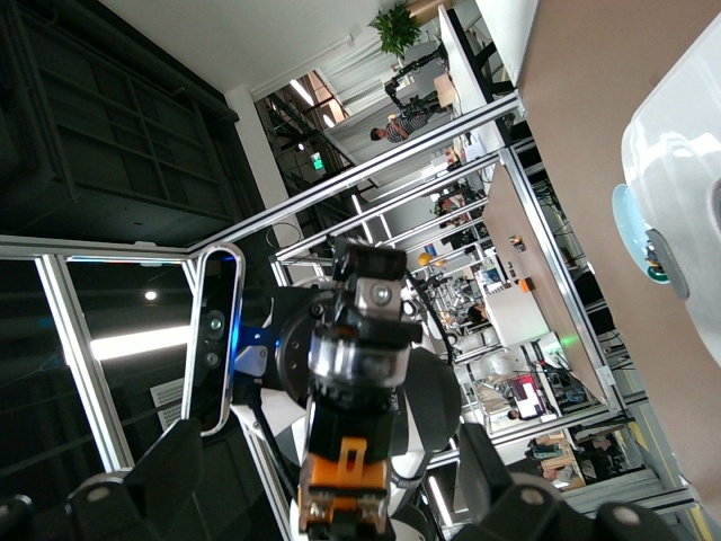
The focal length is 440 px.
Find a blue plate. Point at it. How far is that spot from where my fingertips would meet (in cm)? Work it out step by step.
Where the fingertips would meet: pixel (334, 431), depth ~ 16.4 cm
Blue plate: pixel (632, 225), depth ~ 79.5 cm
Ahead = object depth - fingertip depth = 79.5 - 16.4 = 63.1 cm
Right of the fingertips ~ 50.6 cm
Down from the fingertips ~ -14.5 cm
Total distance = sqrt(ahead**2 + right**2 + down**2) = sqrt(63.1**2 + 50.6**2 + (-14.5)**2) = 82.2 cm
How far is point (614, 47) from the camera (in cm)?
62.4
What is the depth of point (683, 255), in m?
0.327
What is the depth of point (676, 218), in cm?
31.6
